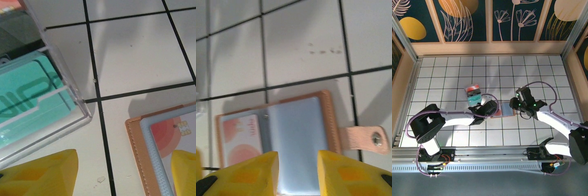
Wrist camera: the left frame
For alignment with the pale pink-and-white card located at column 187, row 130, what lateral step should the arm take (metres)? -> My estimate is 0.055m right.
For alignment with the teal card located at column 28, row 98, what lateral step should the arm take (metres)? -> My estimate is 0.071m left.
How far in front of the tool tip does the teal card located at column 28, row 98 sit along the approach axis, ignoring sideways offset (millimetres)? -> It's 39mm.
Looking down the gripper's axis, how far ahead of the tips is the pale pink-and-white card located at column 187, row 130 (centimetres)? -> 4.3cm along the approach axis.
